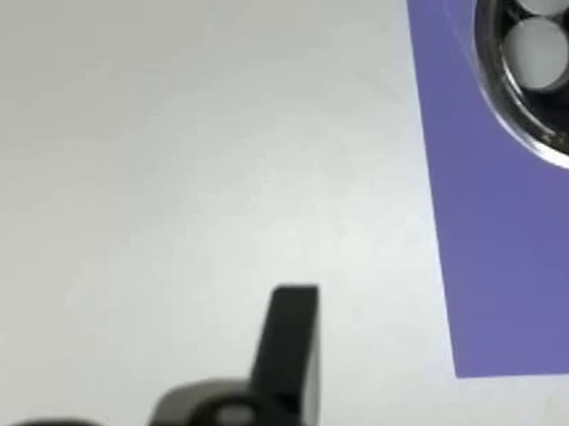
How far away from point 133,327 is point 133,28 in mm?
136

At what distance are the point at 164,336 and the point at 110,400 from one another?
46 mm

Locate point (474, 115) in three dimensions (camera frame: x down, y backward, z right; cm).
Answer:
(-3.9, -40.1, 7.6)

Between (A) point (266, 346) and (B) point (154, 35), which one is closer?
(A) point (266, 346)

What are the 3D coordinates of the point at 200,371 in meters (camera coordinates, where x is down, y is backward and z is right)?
(0.073, -0.471, -0.038)

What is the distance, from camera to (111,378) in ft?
1.601

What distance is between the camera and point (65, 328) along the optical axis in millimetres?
489

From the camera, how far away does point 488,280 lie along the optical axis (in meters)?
0.415

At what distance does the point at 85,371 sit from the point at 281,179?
0.460 feet

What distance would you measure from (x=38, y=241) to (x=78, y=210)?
1.07 inches

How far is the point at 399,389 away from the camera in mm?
441

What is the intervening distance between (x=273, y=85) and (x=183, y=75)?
40 mm

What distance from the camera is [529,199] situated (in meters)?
0.401

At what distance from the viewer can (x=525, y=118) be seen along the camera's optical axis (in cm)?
30.3

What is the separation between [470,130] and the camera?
1.323 ft

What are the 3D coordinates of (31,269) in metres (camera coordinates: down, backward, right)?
(0.026, -0.488, -0.117)

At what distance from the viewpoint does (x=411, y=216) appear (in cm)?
42.1

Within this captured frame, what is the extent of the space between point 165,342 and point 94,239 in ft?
0.186

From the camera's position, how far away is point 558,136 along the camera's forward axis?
0.300 metres
